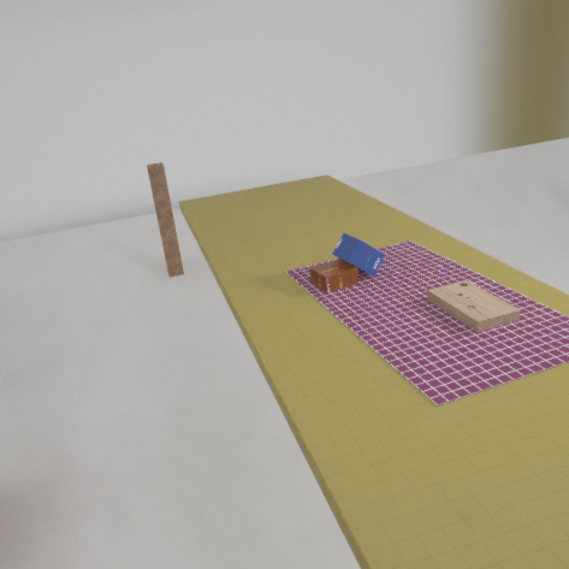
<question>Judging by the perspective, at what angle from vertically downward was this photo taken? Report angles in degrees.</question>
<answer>66 degrees</answer>
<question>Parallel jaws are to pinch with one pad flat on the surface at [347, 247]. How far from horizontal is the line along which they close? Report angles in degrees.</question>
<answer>38 degrees</answer>
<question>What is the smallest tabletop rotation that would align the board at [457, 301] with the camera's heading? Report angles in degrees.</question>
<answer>18 degrees</answer>
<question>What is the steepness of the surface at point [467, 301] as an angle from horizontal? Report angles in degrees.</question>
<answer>1 degree</answer>
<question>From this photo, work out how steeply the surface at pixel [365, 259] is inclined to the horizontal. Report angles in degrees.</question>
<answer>90 degrees</answer>
